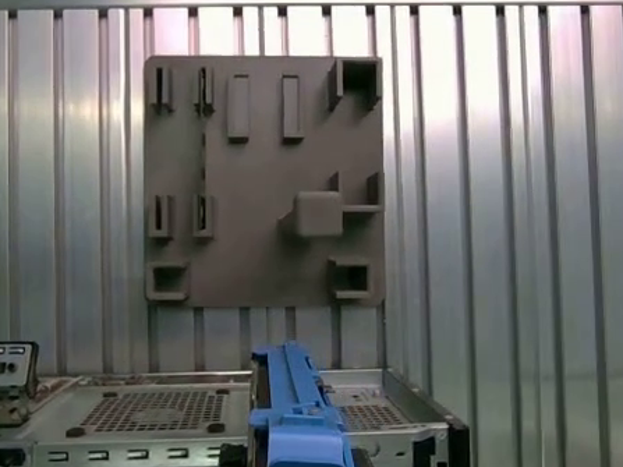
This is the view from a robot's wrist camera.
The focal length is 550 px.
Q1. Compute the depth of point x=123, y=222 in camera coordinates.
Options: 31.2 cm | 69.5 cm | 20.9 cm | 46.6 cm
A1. 46.6 cm

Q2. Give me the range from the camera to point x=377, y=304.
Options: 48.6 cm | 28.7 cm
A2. 48.6 cm

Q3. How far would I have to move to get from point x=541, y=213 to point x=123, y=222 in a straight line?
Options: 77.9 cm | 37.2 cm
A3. 37.2 cm

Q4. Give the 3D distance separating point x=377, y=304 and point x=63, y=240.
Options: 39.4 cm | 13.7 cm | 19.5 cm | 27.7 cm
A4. 27.7 cm

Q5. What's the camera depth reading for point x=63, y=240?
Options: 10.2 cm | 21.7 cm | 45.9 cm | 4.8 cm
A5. 45.9 cm

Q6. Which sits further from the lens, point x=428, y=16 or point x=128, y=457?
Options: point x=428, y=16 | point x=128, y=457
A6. point x=428, y=16

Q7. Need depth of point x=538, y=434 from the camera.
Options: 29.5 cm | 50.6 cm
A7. 50.6 cm

